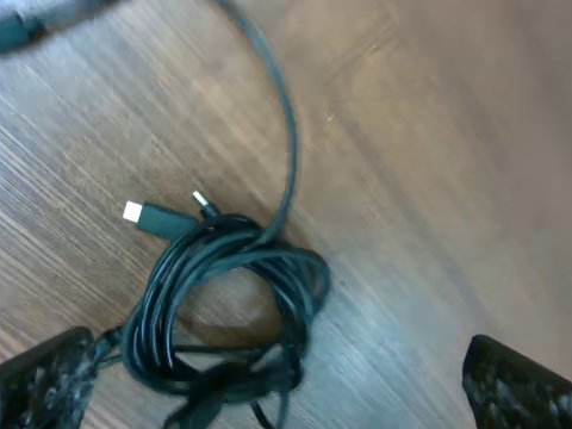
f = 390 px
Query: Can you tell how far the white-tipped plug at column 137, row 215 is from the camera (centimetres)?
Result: 16.8 cm
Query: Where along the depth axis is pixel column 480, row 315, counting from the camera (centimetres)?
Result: 23.4 cm
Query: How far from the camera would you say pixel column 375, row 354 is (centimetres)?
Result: 22.0 cm
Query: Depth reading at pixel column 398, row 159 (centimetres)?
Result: 19.5 cm
